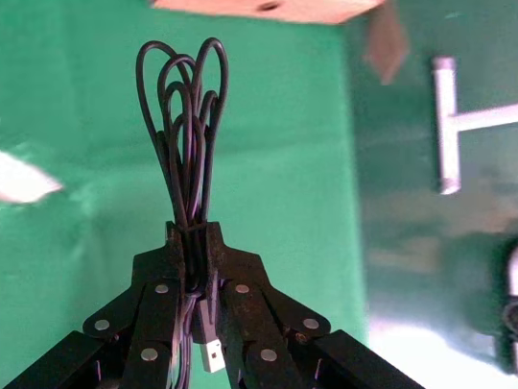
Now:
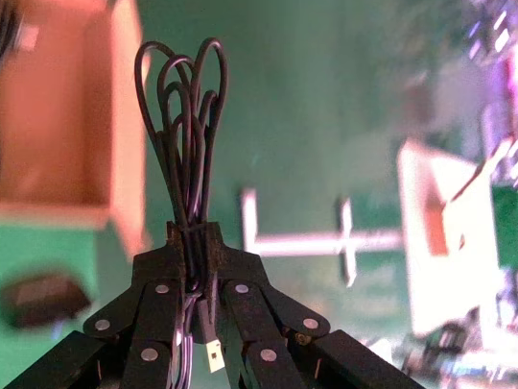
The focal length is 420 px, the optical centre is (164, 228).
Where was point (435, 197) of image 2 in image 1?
out of view
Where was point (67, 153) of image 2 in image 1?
out of view
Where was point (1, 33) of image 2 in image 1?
out of view
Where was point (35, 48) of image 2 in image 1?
out of view
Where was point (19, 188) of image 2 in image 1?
out of view
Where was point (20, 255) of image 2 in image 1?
[266, 65]
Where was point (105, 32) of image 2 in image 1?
out of view
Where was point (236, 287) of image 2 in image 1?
on the gripper
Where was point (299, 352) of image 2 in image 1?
on the gripper
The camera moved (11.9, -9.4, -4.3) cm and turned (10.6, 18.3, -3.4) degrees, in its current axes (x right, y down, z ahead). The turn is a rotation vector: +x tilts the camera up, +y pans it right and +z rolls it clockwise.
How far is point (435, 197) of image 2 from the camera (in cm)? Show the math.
Same point in image 1: out of view, so can't triangulate
Depth ~ 140.5 cm
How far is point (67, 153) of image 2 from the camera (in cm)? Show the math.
Same point in image 1: out of view, so can't triangulate
Depth ~ 46.9 cm
